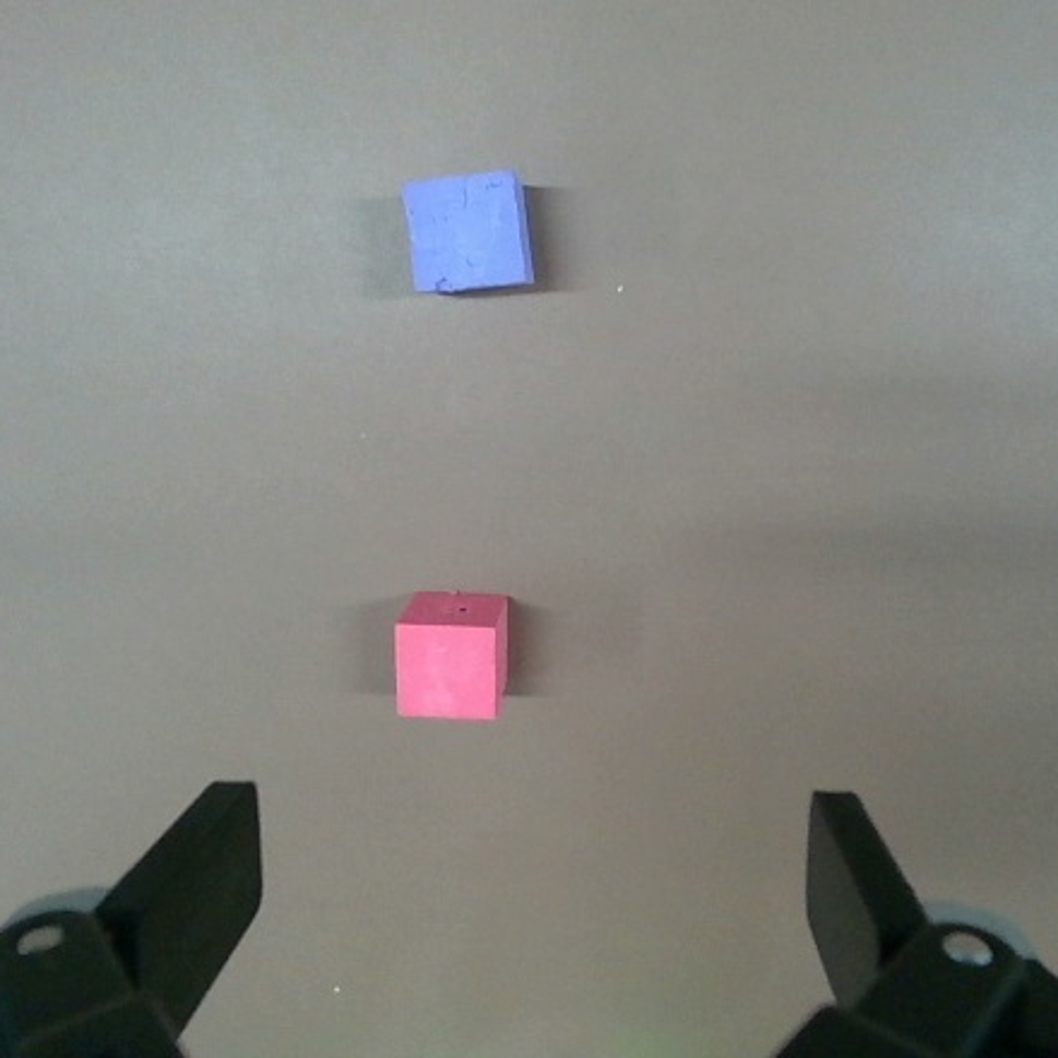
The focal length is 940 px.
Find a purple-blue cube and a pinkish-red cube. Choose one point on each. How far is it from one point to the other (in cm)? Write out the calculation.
Purple-blue cube: at (470, 232), depth ≈ 50.3 cm
Pinkish-red cube: at (455, 657), depth ≈ 55.3 cm
Difference in the image plane ≈ 23.9 cm
Depth difference = 55.3 − 50.3 = 5.0 cm
Total distance = √(difference in the image plane² + depth difference²) = √(23.9² + 5.0²) = 24.4 cm
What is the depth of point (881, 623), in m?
0.604
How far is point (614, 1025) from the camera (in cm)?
66.9
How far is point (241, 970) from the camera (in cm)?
66.5
